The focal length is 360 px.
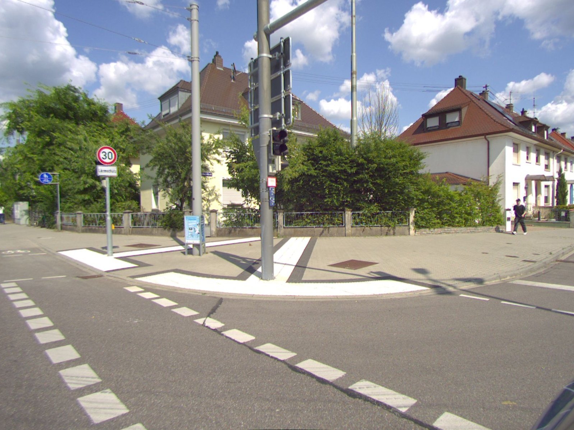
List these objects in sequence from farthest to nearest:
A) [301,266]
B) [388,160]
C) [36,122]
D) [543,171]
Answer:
[543,171] > [36,122] > [388,160] > [301,266]

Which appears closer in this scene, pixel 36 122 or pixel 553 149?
pixel 36 122

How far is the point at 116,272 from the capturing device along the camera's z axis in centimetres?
885

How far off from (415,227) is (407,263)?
26.4ft

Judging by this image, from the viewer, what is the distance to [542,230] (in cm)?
1868

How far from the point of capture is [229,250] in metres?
12.1

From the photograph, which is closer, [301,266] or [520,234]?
[301,266]

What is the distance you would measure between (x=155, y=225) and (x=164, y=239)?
3210 millimetres

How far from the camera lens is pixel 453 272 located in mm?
8272

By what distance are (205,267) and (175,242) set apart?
20.4 ft

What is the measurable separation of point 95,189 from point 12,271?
11551mm

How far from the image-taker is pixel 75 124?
26244 millimetres

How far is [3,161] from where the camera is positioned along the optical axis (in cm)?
2519

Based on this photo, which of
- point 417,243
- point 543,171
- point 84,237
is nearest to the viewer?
point 417,243

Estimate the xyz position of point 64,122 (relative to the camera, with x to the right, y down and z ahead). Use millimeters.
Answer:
(-15797, -6321, 25274)

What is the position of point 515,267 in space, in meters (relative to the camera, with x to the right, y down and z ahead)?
(5.67, 1.27, 8.82)

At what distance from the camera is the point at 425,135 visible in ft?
94.0

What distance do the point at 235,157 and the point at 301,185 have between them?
325 centimetres

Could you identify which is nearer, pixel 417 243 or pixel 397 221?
pixel 417 243

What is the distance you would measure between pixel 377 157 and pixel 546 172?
2366cm

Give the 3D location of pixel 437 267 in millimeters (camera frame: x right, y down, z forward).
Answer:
(3787, 1261, 8955)

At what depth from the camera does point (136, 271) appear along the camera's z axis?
8.78 m

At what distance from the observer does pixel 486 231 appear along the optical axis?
1755cm
